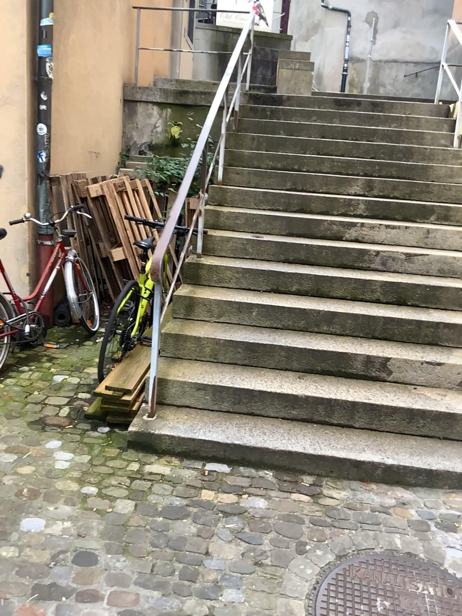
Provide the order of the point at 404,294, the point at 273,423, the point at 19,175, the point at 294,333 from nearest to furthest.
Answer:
1. the point at 273,423
2. the point at 294,333
3. the point at 404,294
4. the point at 19,175

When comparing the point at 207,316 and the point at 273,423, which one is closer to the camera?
the point at 273,423

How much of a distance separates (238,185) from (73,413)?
8.66 feet

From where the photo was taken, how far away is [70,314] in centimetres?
425

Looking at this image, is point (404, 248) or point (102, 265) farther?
point (102, 265)

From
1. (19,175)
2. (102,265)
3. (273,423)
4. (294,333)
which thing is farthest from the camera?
(102,265)

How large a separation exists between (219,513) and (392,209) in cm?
311

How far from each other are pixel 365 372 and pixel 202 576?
1.63 metres

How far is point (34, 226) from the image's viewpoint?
4029 mm

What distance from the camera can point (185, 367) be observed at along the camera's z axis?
122 inches

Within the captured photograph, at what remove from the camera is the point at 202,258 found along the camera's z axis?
3.87 metres

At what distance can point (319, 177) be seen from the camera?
4.82 meters

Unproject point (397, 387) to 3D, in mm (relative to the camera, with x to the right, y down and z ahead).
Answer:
(969, 461, 3026)

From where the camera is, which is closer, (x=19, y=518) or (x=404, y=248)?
(x=19, y=518)

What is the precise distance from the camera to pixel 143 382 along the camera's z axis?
290 cm

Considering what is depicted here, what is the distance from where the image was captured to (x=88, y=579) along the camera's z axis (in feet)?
6.17

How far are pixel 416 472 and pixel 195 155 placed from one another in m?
2.38

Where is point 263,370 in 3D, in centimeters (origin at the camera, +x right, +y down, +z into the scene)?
(19, 37, 313)

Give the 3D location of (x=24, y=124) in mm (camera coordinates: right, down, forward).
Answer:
(-1546, -1378, 3857)

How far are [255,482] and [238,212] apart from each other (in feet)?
8.09

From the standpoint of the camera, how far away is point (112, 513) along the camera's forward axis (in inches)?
87.5

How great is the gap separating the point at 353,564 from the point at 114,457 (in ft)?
4.04

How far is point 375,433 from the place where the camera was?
2816 millimetres
